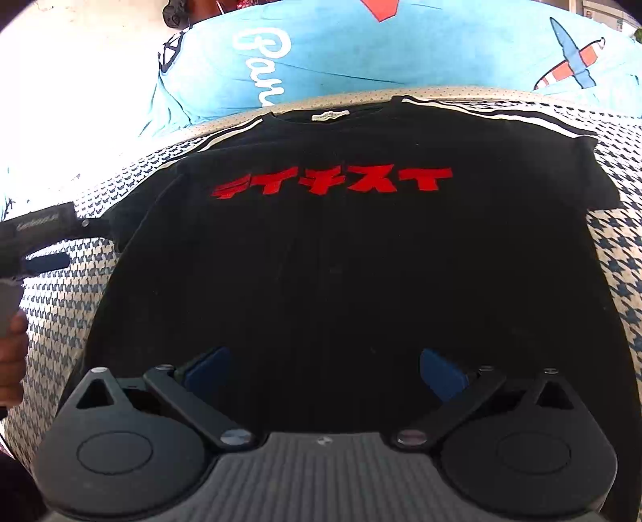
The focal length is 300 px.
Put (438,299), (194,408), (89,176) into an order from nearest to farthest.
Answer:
(194,408) < (438,299) < (89,176)

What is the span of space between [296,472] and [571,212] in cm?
25.9

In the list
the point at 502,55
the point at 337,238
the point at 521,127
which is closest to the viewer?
the point at 337,238

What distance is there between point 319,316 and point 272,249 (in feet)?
0.213

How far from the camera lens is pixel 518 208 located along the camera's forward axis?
7.38 inches

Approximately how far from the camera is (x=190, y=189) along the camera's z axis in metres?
0.277

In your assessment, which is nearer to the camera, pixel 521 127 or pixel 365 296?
pixel 365 296

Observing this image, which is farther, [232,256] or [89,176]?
[89,176]

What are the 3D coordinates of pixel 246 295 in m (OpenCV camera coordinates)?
(-0.050, 0.011, 0.191)

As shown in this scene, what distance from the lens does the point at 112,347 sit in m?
0.181

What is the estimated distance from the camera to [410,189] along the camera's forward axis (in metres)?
0.220

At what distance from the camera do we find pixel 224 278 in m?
0.201

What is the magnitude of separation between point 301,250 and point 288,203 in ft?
0.168

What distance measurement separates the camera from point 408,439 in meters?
0.056

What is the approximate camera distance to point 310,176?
0.813 ft

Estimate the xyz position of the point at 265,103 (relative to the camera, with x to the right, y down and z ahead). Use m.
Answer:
(-0.082, -0.251, 0.372)

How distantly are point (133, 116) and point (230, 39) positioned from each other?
222mm

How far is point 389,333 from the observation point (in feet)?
0.531

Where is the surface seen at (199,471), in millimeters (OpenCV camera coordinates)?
(-23, 36, 44)

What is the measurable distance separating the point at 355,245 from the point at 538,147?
0.217 metres

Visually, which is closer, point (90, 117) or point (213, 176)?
point (213, 176)

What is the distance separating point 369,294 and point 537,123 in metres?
0.283

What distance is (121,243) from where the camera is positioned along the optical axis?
0.829 ft
